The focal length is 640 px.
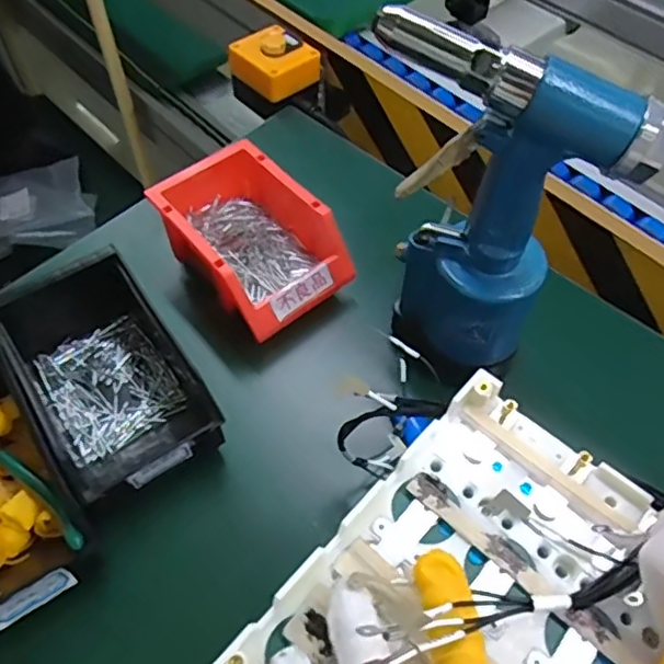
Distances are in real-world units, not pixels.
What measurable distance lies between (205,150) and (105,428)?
3.032 ft

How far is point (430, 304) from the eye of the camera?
18.88 inches

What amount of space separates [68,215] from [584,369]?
1.235m

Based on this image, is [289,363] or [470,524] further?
[289,363]

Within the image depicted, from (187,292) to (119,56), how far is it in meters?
0.937

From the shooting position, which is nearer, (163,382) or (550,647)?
(550,647)

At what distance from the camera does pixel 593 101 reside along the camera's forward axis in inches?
12.89

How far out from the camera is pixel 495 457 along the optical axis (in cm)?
32.3

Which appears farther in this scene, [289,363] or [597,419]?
[597,419]

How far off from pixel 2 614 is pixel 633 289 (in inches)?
22.50

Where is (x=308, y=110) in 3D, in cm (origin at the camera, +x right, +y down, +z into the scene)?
(-2.7, -25.8, 74.0)

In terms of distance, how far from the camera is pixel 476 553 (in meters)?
0.295

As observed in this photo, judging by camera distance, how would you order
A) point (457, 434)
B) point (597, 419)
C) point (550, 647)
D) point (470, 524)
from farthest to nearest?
point (597, 419) > point (457, 434) > point (470, 524) > point (550, 647)

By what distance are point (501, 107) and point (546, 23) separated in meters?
0.900

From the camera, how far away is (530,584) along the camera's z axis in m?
0.283

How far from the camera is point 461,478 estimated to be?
317 millimetres

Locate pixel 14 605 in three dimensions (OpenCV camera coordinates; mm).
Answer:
(-195, 168, 390)

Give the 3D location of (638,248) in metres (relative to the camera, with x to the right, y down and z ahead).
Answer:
(0.273, -0.075, 0.567)

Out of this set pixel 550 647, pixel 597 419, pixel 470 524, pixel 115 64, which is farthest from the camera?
pixel 115 64

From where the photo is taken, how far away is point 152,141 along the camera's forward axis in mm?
1422

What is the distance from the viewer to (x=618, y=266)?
23.49 inches

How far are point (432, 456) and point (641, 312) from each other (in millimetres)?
387

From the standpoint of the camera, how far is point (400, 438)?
1.573 ft
